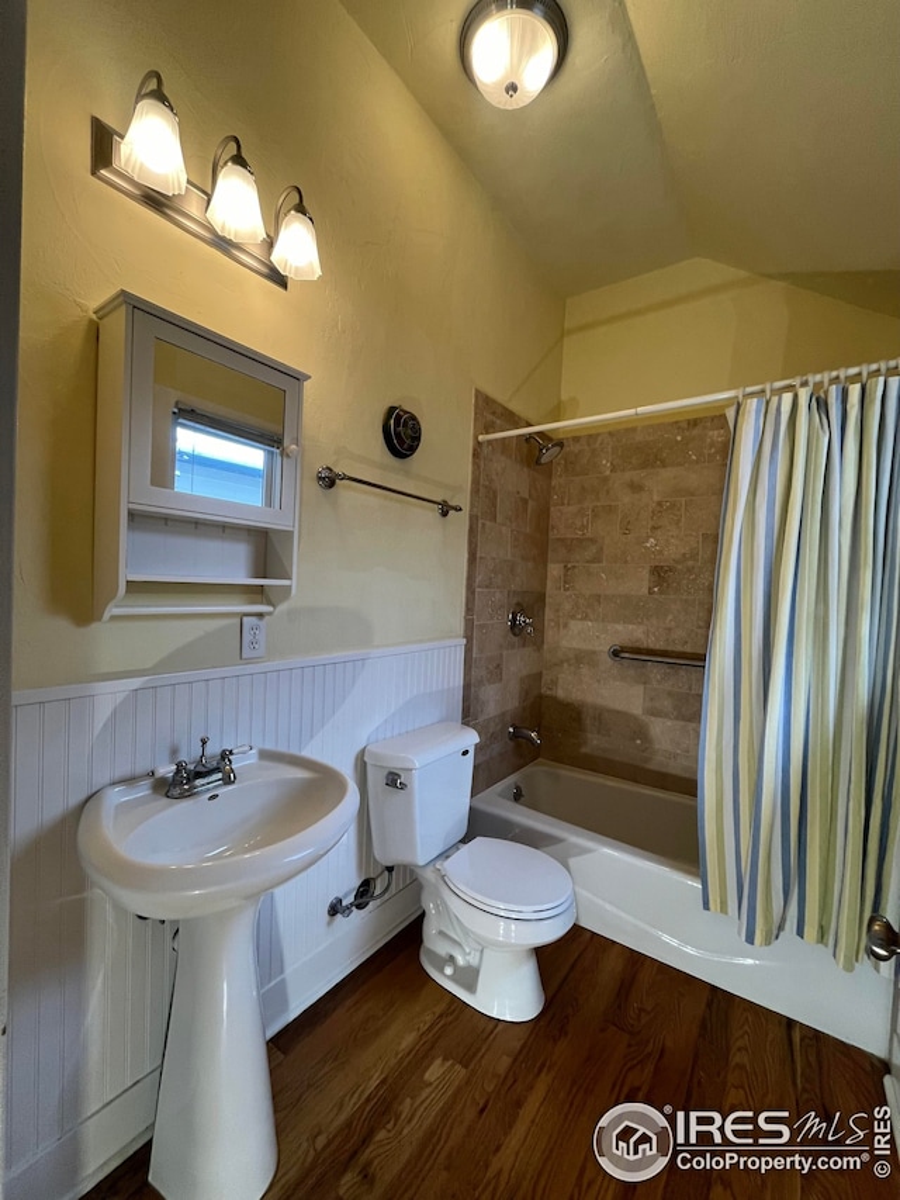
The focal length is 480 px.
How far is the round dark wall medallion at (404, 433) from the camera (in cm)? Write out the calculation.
Edges: (401, 406), (401, 460)
Actual span: about 18.3 cm
Span in the image = 460 - 406 = 54 px
Depth = focal length * actual span / span in the image = 480 * 18.3 / 54 = 162.7 cm
